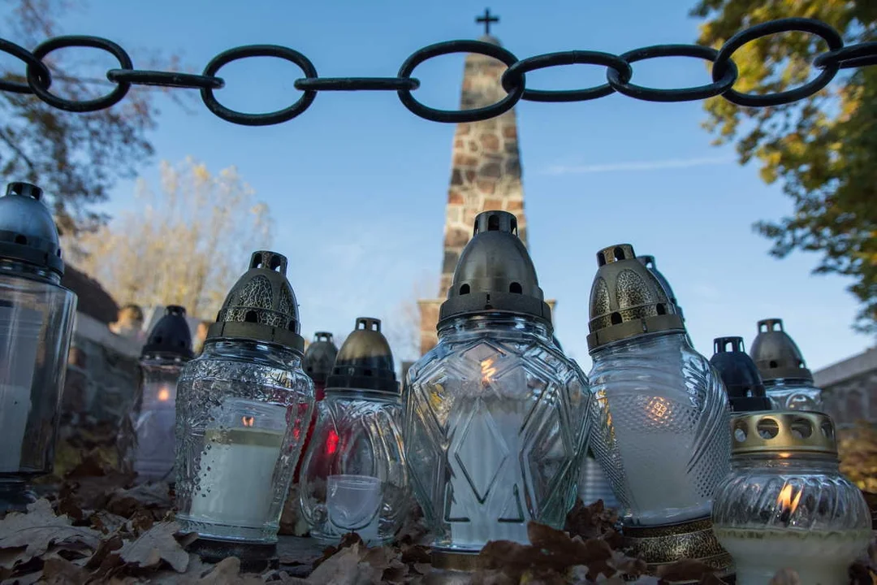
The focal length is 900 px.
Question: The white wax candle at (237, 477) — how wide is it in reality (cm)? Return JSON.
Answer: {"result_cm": 6.7}

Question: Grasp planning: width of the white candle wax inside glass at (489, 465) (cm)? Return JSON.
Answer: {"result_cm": 5.7}

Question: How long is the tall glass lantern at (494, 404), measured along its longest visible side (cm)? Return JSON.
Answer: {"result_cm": 28.5}

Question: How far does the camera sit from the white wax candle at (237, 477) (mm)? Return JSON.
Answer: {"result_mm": 781}

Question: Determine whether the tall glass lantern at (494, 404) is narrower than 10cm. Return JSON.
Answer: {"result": false}

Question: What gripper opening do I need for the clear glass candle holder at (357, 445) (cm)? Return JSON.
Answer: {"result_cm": 9.9}

